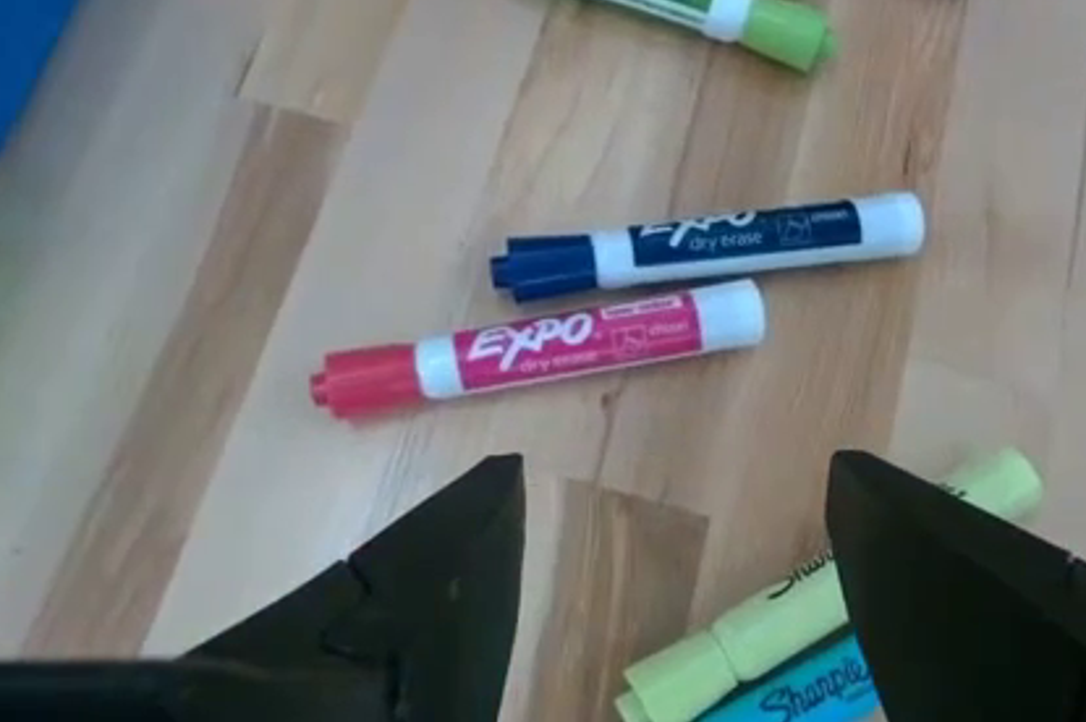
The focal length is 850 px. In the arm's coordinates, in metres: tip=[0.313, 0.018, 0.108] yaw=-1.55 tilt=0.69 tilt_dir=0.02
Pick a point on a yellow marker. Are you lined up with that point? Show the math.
Yellow marker: at (791, 616)
Going straight down, the gripper lands at: (649, 575)
Offset right in the picture ≈ 0.034 m
Offset up in the picture ≈ -0.012 m
Picture right, in the arm's axes = (cos(yaw), sin(yaw)) = (cos(-1.55), sin(-1.55)) = (0.021, -1.000)
Picture up, in the arm's axes = (-sin(yaw), cos(yaw)) = (1.000, 0.021)
Move = offset right × picture right + offset up × picture up = 0.034 × (0.021, -1.000) + (-0.012) × (1.000, 0.021) = (-0.011, -0.034) m
Goal = tip + move = (0.313, 0.018) + (-0.011, -0.034) = (0.302, -0.016) m
Distance to move = √((-0.011)² + (-0.034)²) = 0.036 m
Lined up (within 0.02 m)? 0.036 ≥ 0.02, so no
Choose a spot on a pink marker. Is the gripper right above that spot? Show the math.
Pink marker: at (697, 323)
Going straight down, the gripper lands at: (649, 575)
Offset right in the picture ≈ 0.013 m
Offset up in the picture ≈ 0.063 m
Picture right, in the arm's axes = (cos(yaw), sin(yaw)) = (cos(-1.55), sin(-1.55)) = (0.021, -1.000)
Picture up, in the arm's axes = (-sin(yaw), cos(yaw)) = (1.000, 0.021)
Move = offset right × picture right + offset up × picture up = 0.013 × (0.021, -1.000) + 0.063 × (1.000, 0.021) = (0.063, -0.012) m
Goal = tip + move = (0.313, 0.018) + (0.063, -0.012) = (0.376, 0.006) m
Distance to move = √(0.063² + (-0.012)²) = 0.064 m
Lined up (within 0.02 m)? 0.064 ≥ 0.02, so no
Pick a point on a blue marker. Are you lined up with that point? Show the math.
Blue marker: at (872, 226)
Going straight down, the gripper lands at: (649, 575)
Offset right in the picture ≈ 0.064 m
Offset up in the picture ≈ 0.092 m
Picture right, in the arm's axes = (cos(yaw), sin(yaw)) = (cos(-1.55), sin(-1.55)) = (0.021, -1.000)
Picture up, in the arm's axes = (-sin(yaw), cos(yaw)) = (1.000, 0.021)
Move = offset right × picture right + offset up × picture up = 0.064 × (0.021, -1.000) + 0.092 × (1.000, 0.021) = (0.093, -0.062) m
Goal = tip + move = (0.313, 0.018) + (0.093, -0.062) = (0.406, -0.044) m
Distance to move = √(0.093² + (-0.062)²) = 0.112 m
Lined up (within 0.02 m)? 0.112 ≥ 0.02, so no
